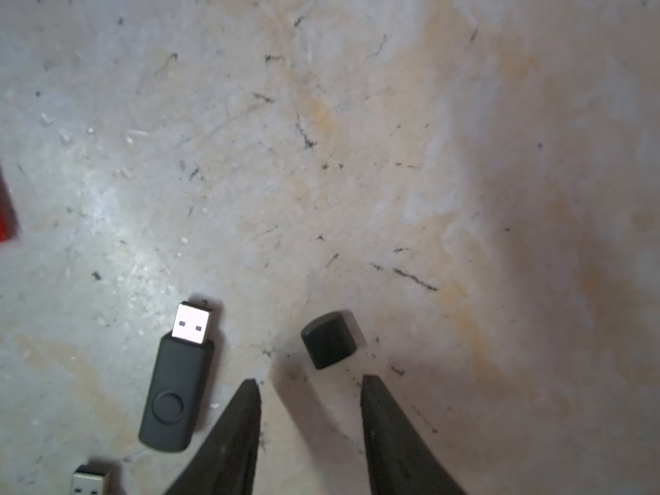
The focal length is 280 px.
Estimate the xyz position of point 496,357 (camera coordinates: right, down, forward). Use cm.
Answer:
(6.7, 4.1, 11.9)

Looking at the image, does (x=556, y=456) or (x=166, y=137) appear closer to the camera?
(x=166, y=137)

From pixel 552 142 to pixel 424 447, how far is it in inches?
4.35

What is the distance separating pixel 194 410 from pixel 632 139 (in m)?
0.191

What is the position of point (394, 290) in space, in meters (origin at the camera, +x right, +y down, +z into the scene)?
(0.025, 0.016, 0.111)

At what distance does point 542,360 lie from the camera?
121mm

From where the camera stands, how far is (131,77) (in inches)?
3.61

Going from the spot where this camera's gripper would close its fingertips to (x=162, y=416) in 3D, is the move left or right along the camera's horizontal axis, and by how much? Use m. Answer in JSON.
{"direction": "left", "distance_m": 0.055}

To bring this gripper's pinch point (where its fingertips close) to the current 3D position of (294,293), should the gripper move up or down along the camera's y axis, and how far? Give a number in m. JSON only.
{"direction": "up", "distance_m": 0.033}

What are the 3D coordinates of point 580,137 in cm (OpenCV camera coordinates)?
(9.4, -3.9, 11.2)

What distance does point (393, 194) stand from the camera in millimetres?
107

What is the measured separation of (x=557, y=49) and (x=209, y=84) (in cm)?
12.7

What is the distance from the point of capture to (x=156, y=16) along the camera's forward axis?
0.091 metres

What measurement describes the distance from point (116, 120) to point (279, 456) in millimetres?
136

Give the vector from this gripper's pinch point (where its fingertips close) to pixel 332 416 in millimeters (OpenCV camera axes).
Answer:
(8, 15, 18)

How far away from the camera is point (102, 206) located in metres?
0.095

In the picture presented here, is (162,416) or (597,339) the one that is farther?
(597,339)

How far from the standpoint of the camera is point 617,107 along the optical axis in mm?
112

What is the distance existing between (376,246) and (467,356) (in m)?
0.057

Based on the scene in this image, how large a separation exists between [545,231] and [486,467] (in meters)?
0.095

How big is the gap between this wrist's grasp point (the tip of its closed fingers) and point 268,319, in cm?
3.1

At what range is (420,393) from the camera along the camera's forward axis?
11.7cm

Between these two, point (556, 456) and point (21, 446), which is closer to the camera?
point (21, 446)

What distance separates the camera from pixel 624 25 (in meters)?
0.109

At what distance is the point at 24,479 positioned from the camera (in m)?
0.103
